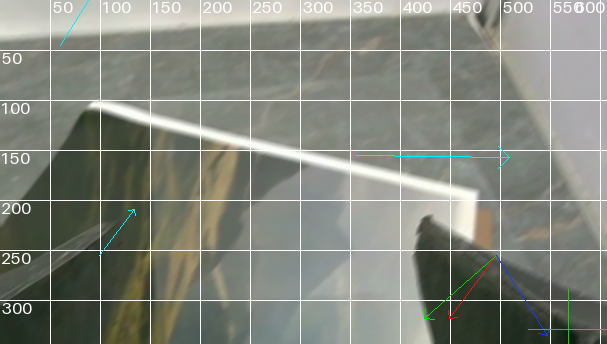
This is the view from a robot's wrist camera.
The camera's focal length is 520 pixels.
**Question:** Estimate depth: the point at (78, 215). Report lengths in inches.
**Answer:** about 17.6 inches

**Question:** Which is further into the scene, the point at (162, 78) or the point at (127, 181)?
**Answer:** the point at (162, 78)

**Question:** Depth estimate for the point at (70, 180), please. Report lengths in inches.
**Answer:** about 18.6 inches

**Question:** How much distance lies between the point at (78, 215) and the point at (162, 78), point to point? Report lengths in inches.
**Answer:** about 7.5 inches

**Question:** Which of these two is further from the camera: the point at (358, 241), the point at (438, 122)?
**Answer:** the point at (438, 122)

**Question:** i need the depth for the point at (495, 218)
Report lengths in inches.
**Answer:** about 18.4 inches

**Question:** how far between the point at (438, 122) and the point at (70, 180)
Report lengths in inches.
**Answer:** about 14.4 inches

